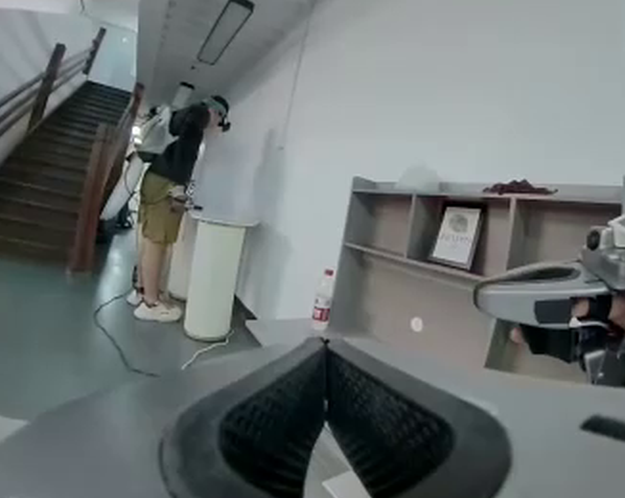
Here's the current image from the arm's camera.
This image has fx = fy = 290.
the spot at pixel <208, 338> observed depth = 164 centimetres
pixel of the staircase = <46, 175>
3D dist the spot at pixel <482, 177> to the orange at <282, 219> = Orange not visible
